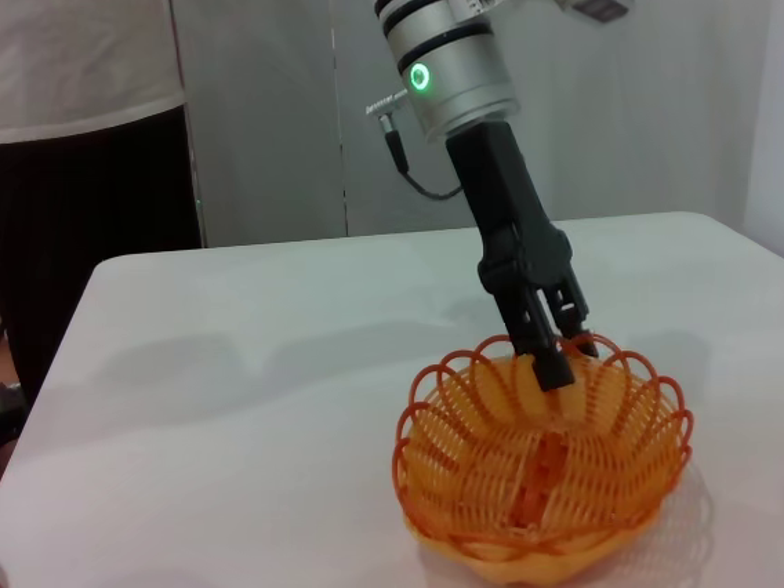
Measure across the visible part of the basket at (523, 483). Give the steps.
Real span ≈ 14.4 cm
Opposite edges: (392, 460), (688, 460)
Span in the image = 688 − 392 = 296 px
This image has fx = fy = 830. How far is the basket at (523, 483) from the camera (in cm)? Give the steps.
Depth = focal length × real span / span in the image = 830 × 14.4 / 296 = 40.4 cm
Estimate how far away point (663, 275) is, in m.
0.721
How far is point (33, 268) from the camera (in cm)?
112.2
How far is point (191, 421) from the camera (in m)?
0.498
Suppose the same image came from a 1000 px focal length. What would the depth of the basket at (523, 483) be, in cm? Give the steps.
Depth = focal length × real span / span in the image = 1000 × 14.4 / 296 = 48.6 cm
